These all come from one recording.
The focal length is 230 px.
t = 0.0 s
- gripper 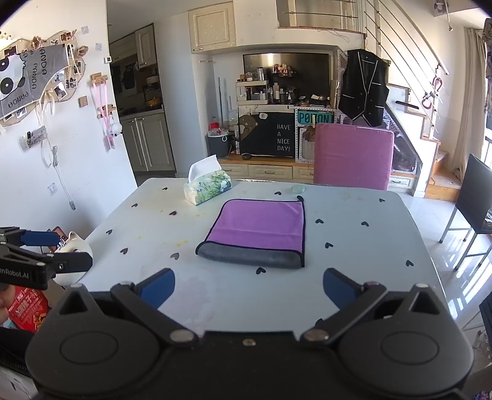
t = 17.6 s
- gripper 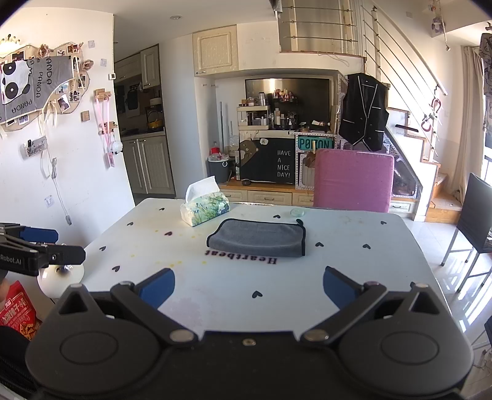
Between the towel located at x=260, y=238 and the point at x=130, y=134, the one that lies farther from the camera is the point at x=130, y=134.
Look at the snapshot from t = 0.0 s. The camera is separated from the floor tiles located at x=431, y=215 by 1813 millimetres.
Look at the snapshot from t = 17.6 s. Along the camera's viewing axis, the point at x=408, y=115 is 1645 millimetres out.
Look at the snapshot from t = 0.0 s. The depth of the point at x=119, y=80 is 2568 millimetres.
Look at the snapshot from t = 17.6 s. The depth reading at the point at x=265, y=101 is 2110 millimetres.
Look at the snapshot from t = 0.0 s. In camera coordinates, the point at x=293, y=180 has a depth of 2405 millimetres.
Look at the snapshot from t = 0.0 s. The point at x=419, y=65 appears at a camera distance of 1341 millimetres.
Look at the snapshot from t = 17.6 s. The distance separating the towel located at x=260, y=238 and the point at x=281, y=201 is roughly 1726 millimetres.
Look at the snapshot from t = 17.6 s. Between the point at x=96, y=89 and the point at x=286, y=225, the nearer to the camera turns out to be the point at x=286, y=225.
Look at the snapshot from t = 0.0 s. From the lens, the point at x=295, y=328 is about 427 millimetres away.
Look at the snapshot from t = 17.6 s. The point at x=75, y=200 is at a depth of 1010 millimetres.
